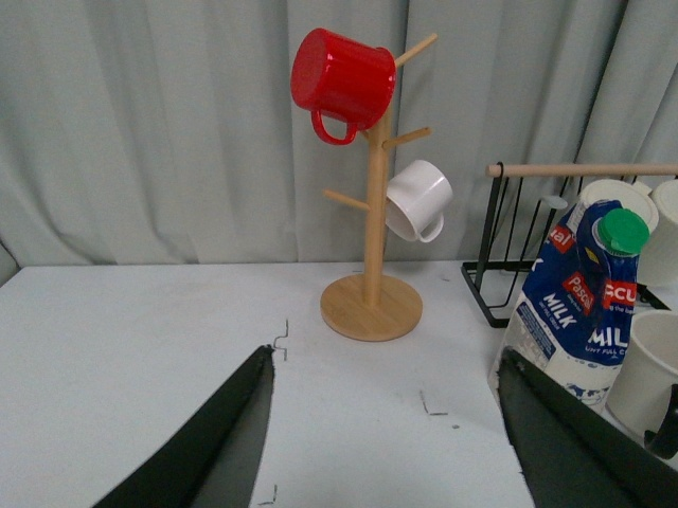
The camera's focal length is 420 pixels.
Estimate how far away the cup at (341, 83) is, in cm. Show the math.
True size ≈ 8.3 cm
Edges: (323, 140), (355, 41)
Apparent size = √((355 − 323)² + (140 − 41)²) = 104 px
Depth = focal length × true size / apparent size = 420 × 8.3 / 104 = 33.5 cm
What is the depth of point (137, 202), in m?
0.535
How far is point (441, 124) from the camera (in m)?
0.490
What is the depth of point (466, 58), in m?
0.448
